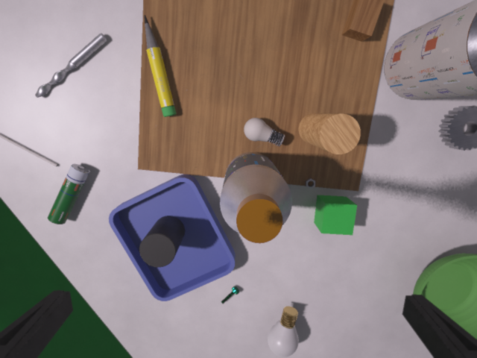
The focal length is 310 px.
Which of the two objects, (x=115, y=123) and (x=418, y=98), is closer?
(x=418, y=98)

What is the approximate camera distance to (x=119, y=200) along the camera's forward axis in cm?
33.8

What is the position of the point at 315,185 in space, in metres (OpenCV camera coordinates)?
(0.083, 0.008, 0.332)

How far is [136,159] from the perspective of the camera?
32.8 centimetres

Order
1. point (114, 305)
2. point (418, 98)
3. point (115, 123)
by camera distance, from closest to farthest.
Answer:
1. point (418, 98)
2. point (115, 123)
3. point (114, 305)

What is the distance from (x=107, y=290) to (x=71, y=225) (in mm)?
87

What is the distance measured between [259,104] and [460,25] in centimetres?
16.9

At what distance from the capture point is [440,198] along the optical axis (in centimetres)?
33.7

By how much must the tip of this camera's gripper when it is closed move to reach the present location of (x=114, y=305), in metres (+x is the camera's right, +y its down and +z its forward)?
(-0.146, 0.109, 0.264)

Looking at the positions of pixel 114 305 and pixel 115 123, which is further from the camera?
pixel 114 305

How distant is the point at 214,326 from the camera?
1.215 feet

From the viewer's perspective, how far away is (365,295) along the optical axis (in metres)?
0.361

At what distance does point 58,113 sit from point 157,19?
0.455 ft

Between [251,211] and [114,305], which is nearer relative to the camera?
[251,211]

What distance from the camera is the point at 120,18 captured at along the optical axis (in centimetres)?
30.0

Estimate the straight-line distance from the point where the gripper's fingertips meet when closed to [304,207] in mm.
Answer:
250

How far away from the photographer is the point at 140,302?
0.364 meters

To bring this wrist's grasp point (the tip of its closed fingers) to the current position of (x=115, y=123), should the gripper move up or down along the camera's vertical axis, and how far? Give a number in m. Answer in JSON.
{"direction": "up", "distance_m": 0.098}

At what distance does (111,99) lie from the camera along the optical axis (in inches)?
12.42

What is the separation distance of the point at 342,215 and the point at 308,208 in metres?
0.042

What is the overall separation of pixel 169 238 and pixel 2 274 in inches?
17.67

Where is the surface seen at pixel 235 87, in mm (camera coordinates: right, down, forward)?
(-3, -92, 311)

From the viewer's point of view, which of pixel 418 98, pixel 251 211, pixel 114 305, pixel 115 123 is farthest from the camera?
pixel 114 305

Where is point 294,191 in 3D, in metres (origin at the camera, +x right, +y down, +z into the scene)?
(0.060, 0.013, 0.335)

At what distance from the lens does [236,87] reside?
12.25 inches

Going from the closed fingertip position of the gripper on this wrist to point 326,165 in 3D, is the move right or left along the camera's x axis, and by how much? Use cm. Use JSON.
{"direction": "right", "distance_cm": 9.3}

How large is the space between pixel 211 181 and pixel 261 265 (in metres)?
0.112
